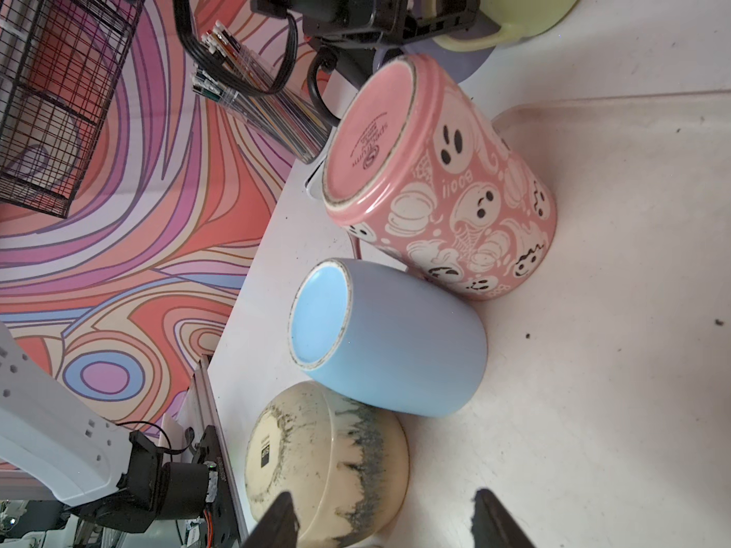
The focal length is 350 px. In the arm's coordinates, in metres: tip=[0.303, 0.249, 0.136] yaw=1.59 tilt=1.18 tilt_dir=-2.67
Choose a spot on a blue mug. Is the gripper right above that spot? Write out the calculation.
Blue mug: pixel (385, 338)
Where the gripper would land: (557, 514)
Error right in the image ≈ -0.033 m
Error up in the image ≈ 0.072 m
Image right, in the arm's axes = (cos(yaw), sin(yaw)) = (cos(1.59), sin(1.59)) = (-0.019, 1.000)
Image up, in the arm's axes = (-sin(yaw), cos(yaw)) = (-1.000, -0.019)
Move = error right × image right + error up × image up = -0.033 × (-0.019, 1.000) + 0.072 × (-1.000, -0.019) = (-0.071, -0.034) m
Goal = tip + move = (0.303, 0.249) + (-0.071, -0.034) = (0.232, 0.215) m
Distance to move = √((-0.071)² + (-0.034)²) = 0.079 m
Lined up (within 0.02 m)? 0.079 ≥ 0.02, so no
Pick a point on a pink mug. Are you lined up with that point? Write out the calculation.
Pink mug: pixel (430, 189)
Where the gripper would land: (557, 514)
Error right in the image ≈ 0.016 m, after correcting for the viewing angle (in raw pixels, the point is left of the landing spot)
Error up in the image ≈ 0.118 m
Image right, in the arm's axes = (cos(yaw), sin(yaw)) = (cos(1.59), sin(1.59)) = (-0.019, 1.000)
Image up, in the arm's axes = (-sin(yaw), cos(yaw)) = (-1.000, -0.019)
Move = error right × image right + error up × image up = 0.016 × (-0.019, 1.000) + 0.118 × (-1.000, -0.019) = (-0.118, 0.014) m
Goal = tip + move = (0.303, 0.249) + (-0.118, 0.014) = (0.185, 0.263) m
Distance to move = √((-0.118)² + 0.014²) = 0.119 m
Lined up (within 0.02 m)? 0.119 ≥ 0.02, so no
